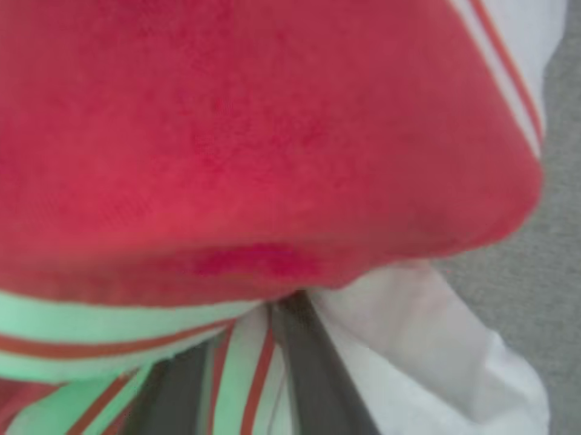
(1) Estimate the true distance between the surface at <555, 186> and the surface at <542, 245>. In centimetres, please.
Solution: 1.7 centimetres
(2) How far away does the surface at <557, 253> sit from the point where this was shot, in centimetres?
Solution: 9.6 centimetres
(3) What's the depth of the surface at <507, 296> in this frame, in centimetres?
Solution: 9.6 centimetres
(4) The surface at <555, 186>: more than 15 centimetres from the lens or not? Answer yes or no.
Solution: no
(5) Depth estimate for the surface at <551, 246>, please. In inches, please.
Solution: 3.8 inches
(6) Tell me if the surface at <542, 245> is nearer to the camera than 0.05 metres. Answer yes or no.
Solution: no
